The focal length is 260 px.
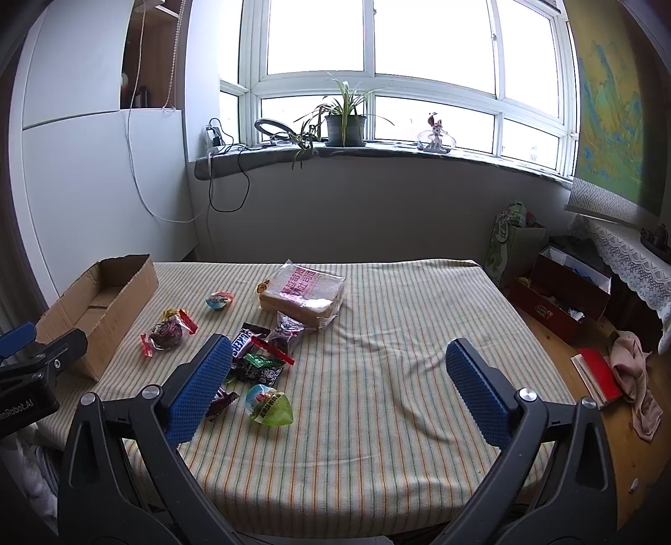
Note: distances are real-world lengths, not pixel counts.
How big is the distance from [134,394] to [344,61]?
66.09 inches

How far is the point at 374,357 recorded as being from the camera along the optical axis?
28.3cm

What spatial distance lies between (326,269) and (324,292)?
0.121 metres

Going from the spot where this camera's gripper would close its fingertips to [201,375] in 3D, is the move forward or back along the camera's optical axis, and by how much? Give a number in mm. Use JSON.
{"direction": "back", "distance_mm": 53}

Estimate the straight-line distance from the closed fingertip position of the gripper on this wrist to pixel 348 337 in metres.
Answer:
0.195

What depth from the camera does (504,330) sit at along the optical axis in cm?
29.8

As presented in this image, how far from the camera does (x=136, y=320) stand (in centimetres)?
31.8

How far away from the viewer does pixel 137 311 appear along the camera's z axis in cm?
32.7

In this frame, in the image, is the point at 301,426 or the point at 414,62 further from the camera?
the point at 414,62

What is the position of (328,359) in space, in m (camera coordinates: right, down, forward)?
(-0.009, 0.109, 0.283)

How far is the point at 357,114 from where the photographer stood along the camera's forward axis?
728 millimetres

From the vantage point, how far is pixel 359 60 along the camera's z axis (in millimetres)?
1164

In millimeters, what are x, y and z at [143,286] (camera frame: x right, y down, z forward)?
(-326, 37, 346)

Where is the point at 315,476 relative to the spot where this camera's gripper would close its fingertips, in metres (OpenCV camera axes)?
(-0.019, 0.138, 0.031)

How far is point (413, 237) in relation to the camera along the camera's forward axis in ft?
2.777

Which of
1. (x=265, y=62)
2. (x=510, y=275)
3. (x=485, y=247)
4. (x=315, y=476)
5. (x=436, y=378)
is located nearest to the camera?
(x=315, y=476)

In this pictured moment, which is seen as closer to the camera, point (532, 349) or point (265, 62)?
point (532, 349)

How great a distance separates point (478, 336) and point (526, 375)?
8.9 centimetres

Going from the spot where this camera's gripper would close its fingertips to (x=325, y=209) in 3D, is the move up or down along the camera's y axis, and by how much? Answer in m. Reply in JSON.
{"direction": "up", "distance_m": 0.212}

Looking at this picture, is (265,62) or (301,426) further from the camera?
(265,62)

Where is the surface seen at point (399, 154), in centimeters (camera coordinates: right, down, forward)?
(19.3, -34.3, 73.3)

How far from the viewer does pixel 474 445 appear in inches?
6.75

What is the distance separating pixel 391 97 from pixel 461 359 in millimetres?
1595

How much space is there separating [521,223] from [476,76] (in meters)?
1.210

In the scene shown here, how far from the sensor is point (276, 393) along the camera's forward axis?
219 millimetres

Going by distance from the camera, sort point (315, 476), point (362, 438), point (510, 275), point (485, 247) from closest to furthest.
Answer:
point (315, 476) → point (362, 438) → point (510, 275) → point (485, 247)

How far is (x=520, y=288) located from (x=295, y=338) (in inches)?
31.16
